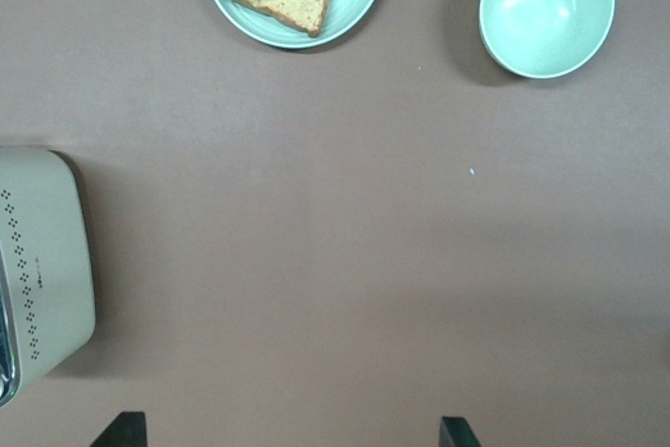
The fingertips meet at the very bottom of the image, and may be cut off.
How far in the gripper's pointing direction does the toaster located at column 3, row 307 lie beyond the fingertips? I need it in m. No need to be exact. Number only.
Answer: 0.28
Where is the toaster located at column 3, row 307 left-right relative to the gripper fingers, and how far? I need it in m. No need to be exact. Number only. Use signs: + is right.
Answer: -0.28
